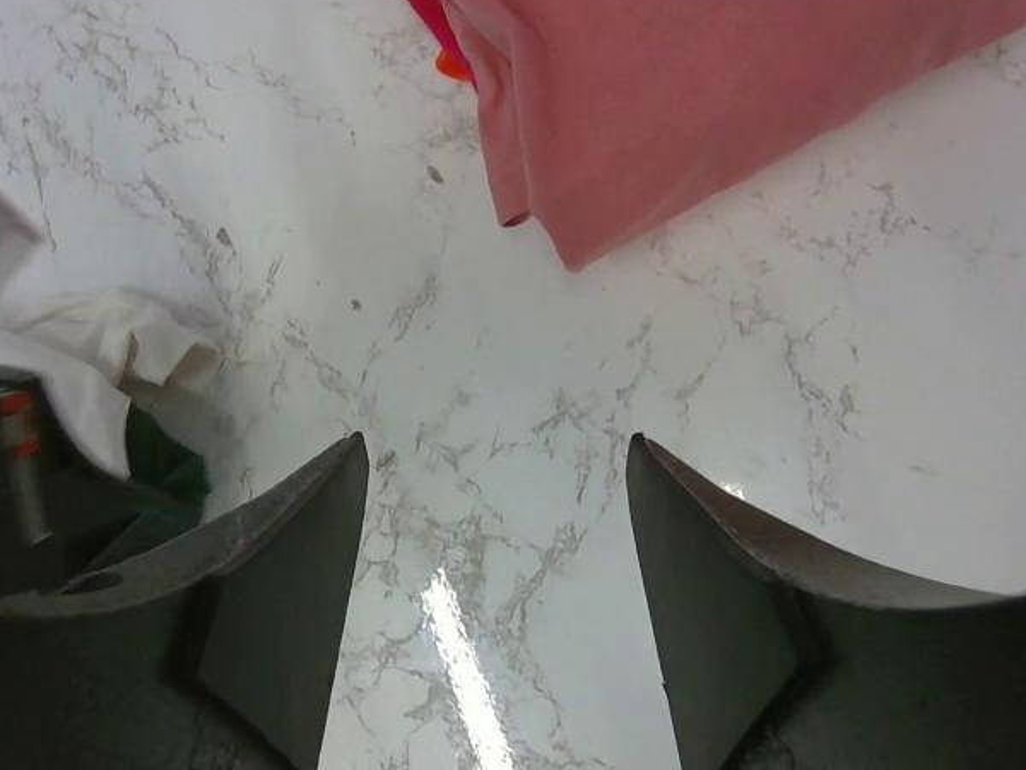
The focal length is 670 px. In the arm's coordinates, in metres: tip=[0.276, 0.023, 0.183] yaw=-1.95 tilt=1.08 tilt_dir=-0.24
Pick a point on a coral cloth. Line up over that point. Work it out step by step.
Coral cloth: pixel (645, 77)
Where the gripper would land: (590, 474)
Error right in the picture ≈ 0.036 m
Error up in the picture ≈ 0.133 m
Picture right, in the arm's axes = (cos(yaw), sin(yaw)) = (cos(-1.95), sin(-1.95)) = (-0.370, -0.929)
Picture up, in the arm's axes = (-sin(yaw), cos(yaw)) = (0.929, -0.370)
Move = error right × picture right + error up × picture up = 0.036 × (-0.370, -0.929) + 0.133 × (0.929, -0.370) = (0.110, -0.083) m
New position = tip + move = (0.276, 0.023) + (0.110, -0.083) = (0.386, -0.060) m
Distance to move = √(0.110² + (-0.083)²) = 0.138 m
Lined up before moving (within 0.02 m)? 0.138 ≥ 0.02, so no
